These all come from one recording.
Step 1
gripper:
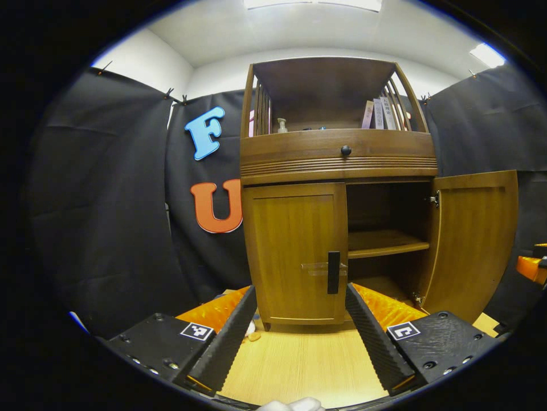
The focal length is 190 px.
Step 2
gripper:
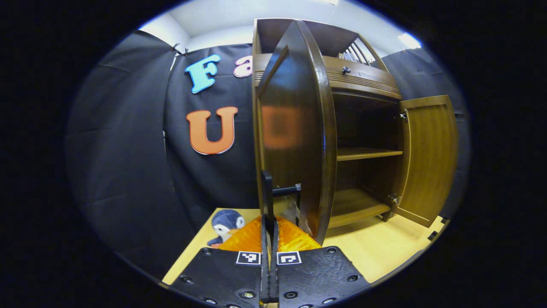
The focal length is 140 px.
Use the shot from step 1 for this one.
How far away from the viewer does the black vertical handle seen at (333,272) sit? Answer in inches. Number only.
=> 15
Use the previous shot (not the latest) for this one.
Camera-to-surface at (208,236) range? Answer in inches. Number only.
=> 35
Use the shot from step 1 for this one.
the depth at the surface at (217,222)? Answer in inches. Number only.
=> 35
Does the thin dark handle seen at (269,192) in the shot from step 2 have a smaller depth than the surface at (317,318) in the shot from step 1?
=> yes
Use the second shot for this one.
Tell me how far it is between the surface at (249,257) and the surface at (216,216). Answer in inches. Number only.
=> 12
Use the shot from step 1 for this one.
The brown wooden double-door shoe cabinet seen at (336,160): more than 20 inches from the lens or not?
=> no
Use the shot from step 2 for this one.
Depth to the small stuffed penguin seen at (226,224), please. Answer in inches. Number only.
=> 12
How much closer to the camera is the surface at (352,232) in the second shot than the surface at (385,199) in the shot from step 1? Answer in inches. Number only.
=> 10
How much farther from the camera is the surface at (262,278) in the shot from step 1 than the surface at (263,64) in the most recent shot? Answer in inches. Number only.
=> 7
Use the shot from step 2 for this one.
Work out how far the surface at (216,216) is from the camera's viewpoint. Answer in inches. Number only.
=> 12
